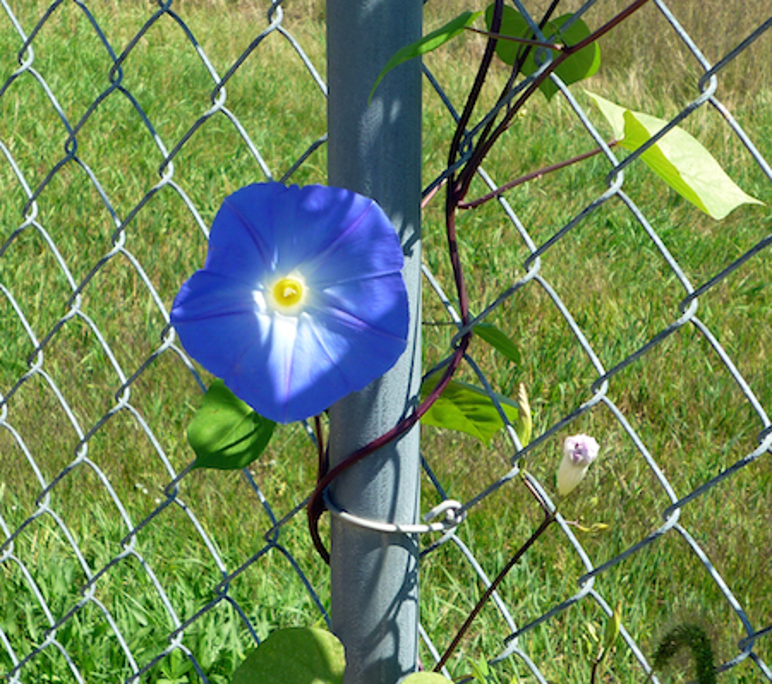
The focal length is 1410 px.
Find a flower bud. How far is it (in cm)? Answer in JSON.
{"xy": [575, 462], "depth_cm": 62.0}
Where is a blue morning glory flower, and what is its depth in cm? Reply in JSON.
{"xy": [295, 299], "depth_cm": 59.4}
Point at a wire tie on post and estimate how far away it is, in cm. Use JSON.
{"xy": [405, 528], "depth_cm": 62.9}
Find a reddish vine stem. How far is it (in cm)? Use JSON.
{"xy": [493, 590], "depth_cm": 65.6}
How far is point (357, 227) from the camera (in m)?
0.581
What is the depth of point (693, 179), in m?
0.578
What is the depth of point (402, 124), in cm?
58.0
